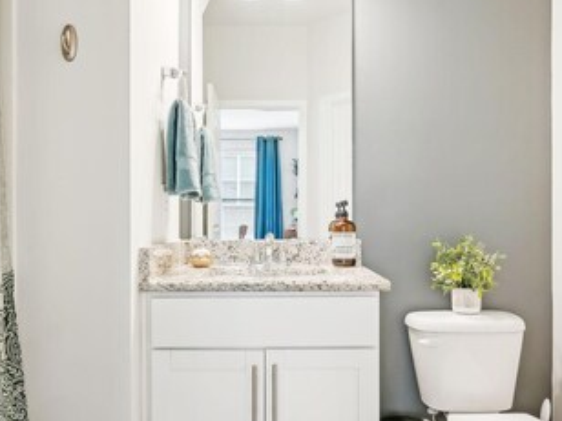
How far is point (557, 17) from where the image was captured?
2.18 m

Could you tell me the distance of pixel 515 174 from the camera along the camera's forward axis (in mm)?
2205

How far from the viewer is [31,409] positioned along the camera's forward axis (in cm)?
147

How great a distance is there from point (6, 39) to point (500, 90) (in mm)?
1790

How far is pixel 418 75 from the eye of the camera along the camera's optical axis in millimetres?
2212

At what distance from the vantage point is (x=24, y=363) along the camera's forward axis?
146cm

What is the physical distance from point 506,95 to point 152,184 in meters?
1.46

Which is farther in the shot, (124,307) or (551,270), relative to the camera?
(551,270)

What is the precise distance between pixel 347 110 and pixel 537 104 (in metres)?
0.78

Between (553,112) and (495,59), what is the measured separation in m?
0.32

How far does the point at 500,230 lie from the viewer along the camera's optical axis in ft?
7.19

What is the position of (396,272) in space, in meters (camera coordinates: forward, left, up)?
(2.19, -0.47, -0.25)

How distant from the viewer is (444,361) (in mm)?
1912

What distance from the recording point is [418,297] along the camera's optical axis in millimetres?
2185

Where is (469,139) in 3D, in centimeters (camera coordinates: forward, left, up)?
(221, -77, 29)

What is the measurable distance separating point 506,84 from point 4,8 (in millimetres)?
1811

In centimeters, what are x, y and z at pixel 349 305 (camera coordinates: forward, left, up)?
(164, -21, -29)

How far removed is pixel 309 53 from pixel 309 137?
340 millimetres

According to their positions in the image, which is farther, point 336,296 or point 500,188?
point 500,188

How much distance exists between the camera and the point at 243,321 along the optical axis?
1628 mm

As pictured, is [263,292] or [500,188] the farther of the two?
[500,188]
